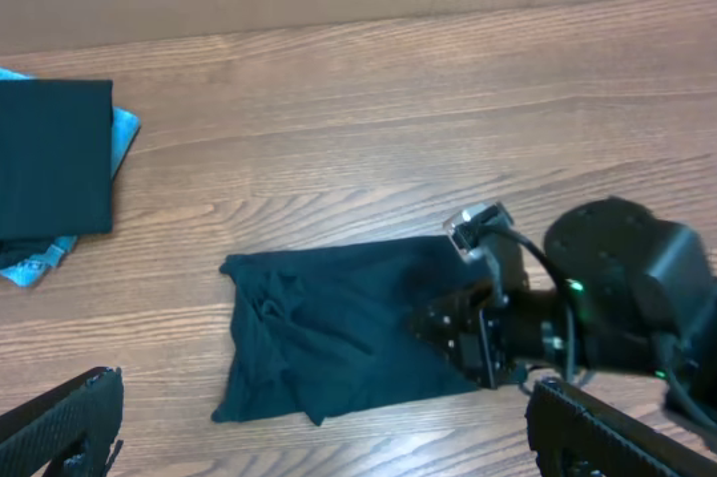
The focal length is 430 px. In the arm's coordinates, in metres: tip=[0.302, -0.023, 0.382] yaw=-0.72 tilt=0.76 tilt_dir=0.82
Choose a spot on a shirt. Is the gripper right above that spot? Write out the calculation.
Shirt: at (341, 331)
Going straight down, the gripper lands at: (317, 380)
Gap right in the image ≈ 0.026 m
Gap up in the image ≈ 0.052 m
Image right, in the arm's axes = (cos(yaw), sin(yaw)) = (cos(-0.72), sin(-0.72)) = (0.752, -0.659)
Image up, in the arm's axes = (-sin(yaw), cos(yaw)) = (0.659, 0.752)
Move = gap right · image right + gap up · image up = 0.026 · (0.752, -0.659) + 0.052 · (0.659, 0.752) = (0.054, 0.022) m
Goal = tip + move = (0.302, -0.023) + (0.054, 0.022) = (0.356, -0.001) m
Distance to move = √(0.054² + 0.022²) = 0.058 m
Lined up (within 0.02 m)? 0.058 ≥ 0.02, so no
